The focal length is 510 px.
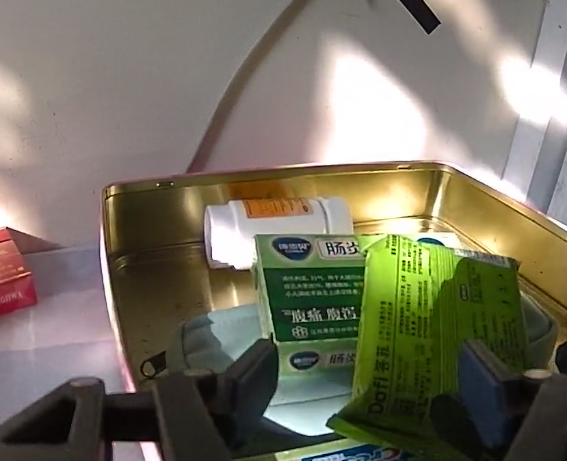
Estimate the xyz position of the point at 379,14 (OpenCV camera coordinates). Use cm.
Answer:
(8.0, -19.1, 41.7)

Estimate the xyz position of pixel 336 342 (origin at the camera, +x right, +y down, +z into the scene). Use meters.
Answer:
(0.023, 0.050, 0.226)

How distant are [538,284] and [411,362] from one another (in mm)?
234

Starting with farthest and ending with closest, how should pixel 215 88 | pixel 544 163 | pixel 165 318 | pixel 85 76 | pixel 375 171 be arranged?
pixel 544 163, pixel 375 171, pixel 215 88, pixel 85 76, pixel 165 318

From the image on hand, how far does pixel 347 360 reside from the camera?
0.23 metres

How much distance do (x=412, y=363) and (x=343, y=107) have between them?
0.31 m

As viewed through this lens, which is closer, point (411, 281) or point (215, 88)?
point (411, 281)

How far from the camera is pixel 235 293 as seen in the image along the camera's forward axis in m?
0.36

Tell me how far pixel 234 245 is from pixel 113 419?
26.4cm

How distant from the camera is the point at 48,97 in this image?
13.68 inches

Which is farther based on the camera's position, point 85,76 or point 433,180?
point 433,180

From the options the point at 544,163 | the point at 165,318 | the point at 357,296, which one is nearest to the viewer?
the point at 357,296

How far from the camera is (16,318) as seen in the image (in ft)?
1.02

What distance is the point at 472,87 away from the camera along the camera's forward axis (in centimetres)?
49.6

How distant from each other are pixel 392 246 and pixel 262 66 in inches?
8.81

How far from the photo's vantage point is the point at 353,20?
0.41 meters

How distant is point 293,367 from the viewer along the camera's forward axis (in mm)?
228

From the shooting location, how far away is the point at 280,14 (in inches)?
15.17

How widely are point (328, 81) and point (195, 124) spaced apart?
12.1 cm

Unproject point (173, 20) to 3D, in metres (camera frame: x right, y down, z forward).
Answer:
(-0.087, -0.157, 0.358)

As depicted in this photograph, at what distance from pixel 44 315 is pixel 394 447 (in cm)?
24.8

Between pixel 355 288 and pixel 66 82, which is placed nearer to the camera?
pixel 355 288

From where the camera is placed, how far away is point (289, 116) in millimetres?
434
